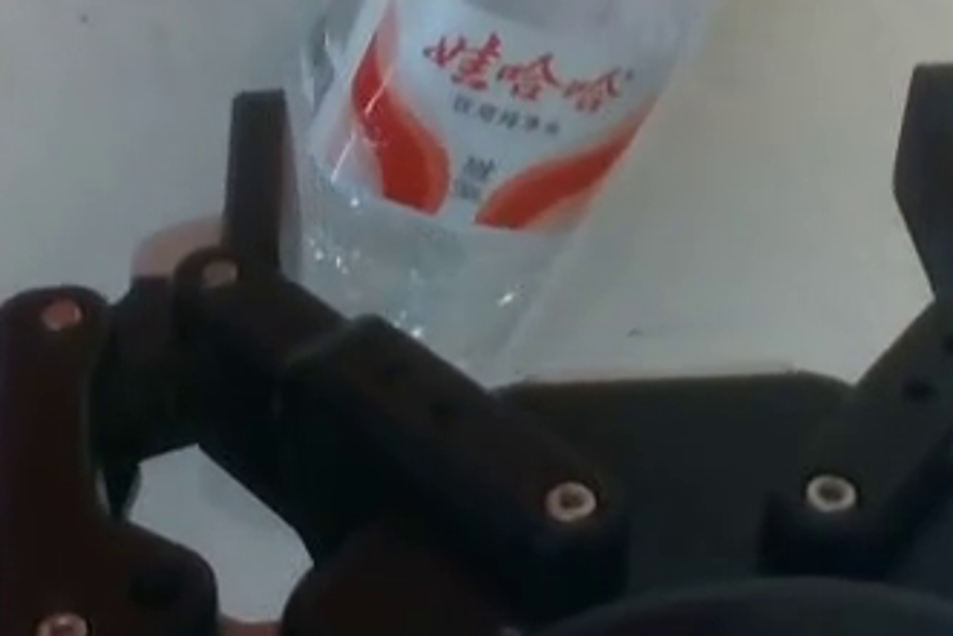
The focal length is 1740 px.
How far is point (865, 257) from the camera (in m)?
0.424
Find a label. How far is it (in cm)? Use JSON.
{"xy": [462, 113], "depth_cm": 30.9}
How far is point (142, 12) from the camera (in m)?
0.363
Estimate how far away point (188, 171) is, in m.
0.395
